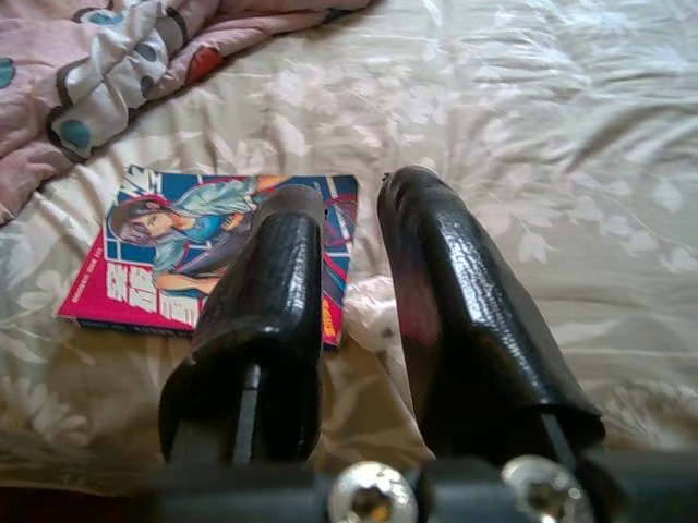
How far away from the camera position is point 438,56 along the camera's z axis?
0.41 meters

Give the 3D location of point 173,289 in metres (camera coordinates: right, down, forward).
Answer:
(-0.108, 0.021, 0.263)

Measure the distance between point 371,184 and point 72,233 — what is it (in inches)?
8.38

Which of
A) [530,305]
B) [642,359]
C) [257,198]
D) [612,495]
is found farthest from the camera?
[257,198]

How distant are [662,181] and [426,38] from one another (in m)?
0.25

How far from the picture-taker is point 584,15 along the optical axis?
43.9 centimetres

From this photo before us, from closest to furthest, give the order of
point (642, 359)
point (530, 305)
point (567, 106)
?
point (530, 305)
point (642, 359)
point (567, 106)

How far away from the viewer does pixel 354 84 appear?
383mm

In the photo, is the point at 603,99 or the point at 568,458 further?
the point at 603,99

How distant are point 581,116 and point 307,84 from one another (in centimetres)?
23.5

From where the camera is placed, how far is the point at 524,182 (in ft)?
1.04

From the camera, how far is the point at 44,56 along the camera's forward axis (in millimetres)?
351

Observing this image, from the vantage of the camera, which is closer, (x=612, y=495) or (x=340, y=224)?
(x=612, y=495)

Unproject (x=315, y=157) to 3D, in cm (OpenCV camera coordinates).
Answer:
(-2.7, -7.6, 33.3)

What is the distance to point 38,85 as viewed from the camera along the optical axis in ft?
1.03

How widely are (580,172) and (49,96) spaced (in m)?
0.40

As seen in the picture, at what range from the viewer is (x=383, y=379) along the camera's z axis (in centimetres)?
24.1

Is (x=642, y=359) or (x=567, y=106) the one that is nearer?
(x=642, y=359)

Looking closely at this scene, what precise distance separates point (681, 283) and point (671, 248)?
0.087ft

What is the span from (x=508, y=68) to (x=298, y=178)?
0.771 ft

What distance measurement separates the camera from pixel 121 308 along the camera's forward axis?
0.839 ft

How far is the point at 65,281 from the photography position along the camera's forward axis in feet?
0.91

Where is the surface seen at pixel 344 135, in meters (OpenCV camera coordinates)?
(-0.005, -0.097, 0.347)
